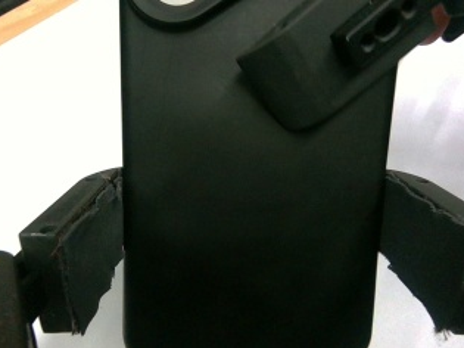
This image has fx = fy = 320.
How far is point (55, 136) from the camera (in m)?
0.265
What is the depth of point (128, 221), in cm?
9.1
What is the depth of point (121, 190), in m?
0.090
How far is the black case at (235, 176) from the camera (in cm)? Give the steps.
Actual size ≈ 7.1 cm
Edges: (124, 176), (383, 176)
Size in pixels = 383 − 124 = 259 px
Distance = focal length × actual size ÷ size in pixels = 320 × 7.1 ÷ 259 = 8.8 cm
